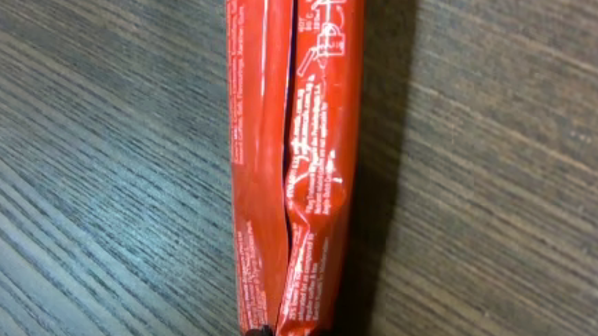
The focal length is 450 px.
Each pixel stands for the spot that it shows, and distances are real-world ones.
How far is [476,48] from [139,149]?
3.21 inches

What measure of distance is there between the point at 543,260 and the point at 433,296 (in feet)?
0.070

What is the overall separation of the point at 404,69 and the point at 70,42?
0.294 feet

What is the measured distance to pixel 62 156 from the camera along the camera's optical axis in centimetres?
12.5

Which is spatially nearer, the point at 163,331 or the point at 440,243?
the point at 440,243

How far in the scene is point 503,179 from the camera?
0.272 ft

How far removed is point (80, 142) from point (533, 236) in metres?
0.112

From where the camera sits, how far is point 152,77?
0.112 m

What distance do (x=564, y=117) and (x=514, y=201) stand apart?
17 mm

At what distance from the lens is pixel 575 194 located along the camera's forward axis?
0.258ft

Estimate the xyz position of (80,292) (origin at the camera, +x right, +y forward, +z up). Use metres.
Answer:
(-0.063, 0.126, -0.036)

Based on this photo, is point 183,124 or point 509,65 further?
point 183,124

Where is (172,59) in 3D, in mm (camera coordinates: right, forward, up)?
(-31, 109, 26)

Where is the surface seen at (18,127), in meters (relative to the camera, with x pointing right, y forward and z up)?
(-0.083, 0.131, 0.012)

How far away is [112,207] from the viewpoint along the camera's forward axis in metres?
0.119

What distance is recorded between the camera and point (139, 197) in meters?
0.115

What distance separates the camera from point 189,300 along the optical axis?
0.112 meters

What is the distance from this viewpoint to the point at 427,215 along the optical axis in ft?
0.290

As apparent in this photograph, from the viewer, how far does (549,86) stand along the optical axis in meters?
0.079

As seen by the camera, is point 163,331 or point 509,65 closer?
point 509,65

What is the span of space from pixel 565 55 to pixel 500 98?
12mm
